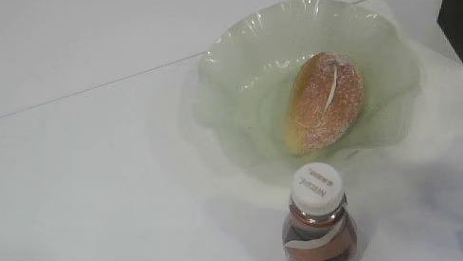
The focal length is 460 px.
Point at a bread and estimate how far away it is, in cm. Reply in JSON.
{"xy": [327, 96], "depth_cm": 44.0}
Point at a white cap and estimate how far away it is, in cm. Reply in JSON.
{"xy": [318, 193], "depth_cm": 29.1}
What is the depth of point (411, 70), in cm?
44.2
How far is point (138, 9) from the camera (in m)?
0.663
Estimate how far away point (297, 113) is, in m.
0.450
